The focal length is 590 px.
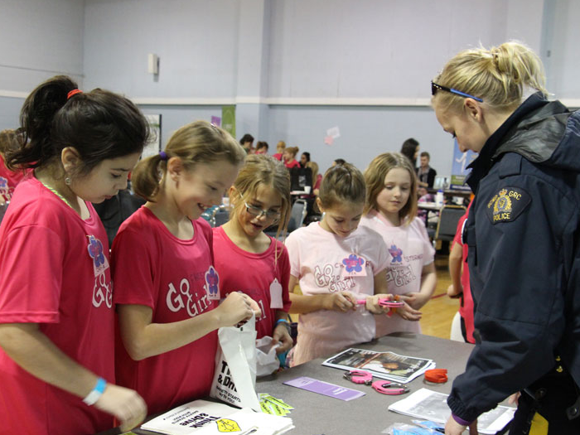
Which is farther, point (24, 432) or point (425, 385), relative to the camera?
point (425, 385)

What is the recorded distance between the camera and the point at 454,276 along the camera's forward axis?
312 centimetres

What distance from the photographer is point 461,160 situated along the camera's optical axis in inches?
371

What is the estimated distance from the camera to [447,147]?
9889mm

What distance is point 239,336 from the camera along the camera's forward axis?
58.5 inches

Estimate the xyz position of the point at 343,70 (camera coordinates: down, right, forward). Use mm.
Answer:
(-2732, 989, 10860)

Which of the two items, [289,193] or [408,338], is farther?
[408,338]

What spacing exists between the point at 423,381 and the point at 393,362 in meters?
0.17

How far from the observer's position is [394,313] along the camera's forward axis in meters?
2.58

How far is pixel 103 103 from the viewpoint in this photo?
1221mm

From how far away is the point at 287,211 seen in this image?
2.03 metres

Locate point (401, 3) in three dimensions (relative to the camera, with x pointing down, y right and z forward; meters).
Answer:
(-3.72, 1.94, 10.20)

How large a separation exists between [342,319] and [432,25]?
28.5 ft

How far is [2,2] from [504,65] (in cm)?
1396

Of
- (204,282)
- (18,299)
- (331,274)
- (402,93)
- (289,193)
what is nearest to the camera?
(18,299)

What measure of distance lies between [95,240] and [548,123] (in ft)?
3.21

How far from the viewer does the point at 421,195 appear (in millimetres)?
8232

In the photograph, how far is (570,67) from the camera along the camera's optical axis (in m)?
8.83

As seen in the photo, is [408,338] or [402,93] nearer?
[408,338]

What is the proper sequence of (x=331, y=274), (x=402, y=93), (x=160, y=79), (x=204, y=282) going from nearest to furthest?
(x=204, y=282) < (x=331, y=274) < (x=402, y=93) < (x=160, y=79)

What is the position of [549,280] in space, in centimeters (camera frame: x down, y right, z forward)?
(12, 49, 112)

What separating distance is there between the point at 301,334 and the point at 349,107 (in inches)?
350

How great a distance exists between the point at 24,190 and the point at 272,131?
1070 cm
